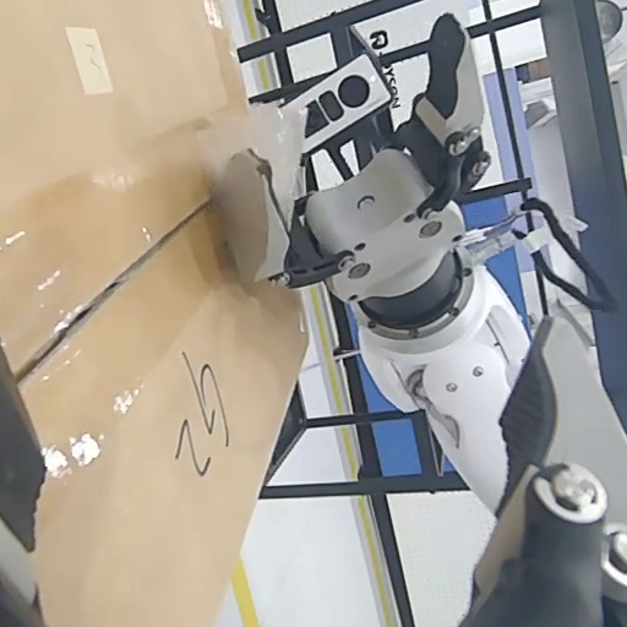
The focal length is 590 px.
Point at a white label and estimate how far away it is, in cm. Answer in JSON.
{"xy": [83, 41], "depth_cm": 17.5}
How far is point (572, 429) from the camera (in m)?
0.098
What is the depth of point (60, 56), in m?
0.163
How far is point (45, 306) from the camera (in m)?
0.142
